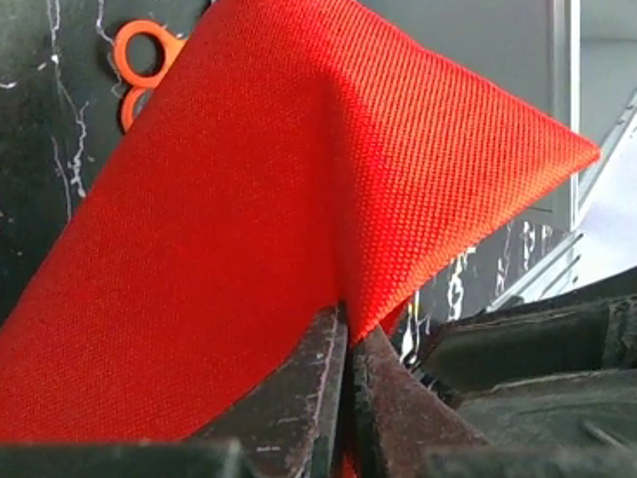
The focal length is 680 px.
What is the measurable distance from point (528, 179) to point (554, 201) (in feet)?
0.654

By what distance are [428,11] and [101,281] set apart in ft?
0.685

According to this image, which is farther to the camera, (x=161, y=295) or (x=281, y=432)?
(x=161, y=295)

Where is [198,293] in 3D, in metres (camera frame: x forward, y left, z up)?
(0.164, 0.028, -0.013)

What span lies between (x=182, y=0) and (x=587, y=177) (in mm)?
229

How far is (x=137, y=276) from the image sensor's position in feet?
0.560

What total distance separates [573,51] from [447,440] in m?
0.243

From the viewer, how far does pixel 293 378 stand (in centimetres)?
10.2

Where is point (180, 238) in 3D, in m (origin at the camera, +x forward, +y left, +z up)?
(0.168, 0.033, 0.000)

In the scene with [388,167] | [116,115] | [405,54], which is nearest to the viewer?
[388,167]

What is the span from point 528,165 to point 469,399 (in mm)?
62

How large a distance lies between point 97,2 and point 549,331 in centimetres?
18.1

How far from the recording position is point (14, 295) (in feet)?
0.754

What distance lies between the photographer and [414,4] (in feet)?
1.031

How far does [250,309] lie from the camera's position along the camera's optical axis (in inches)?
6.22

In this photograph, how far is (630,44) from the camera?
0.490m

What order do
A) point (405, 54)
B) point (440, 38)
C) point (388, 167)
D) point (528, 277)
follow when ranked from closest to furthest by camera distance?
point (388, 167)
point (405, 54)
point (440, 38)
point (528, 277)

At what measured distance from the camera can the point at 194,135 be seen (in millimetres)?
172

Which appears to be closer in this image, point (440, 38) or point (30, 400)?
point (30, 400)

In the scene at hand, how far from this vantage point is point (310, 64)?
0.536ft

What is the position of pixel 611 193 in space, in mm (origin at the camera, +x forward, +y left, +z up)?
(751, -333, 52)

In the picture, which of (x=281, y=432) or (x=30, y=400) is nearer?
(x=281, y=432)

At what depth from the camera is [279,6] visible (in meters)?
0.178
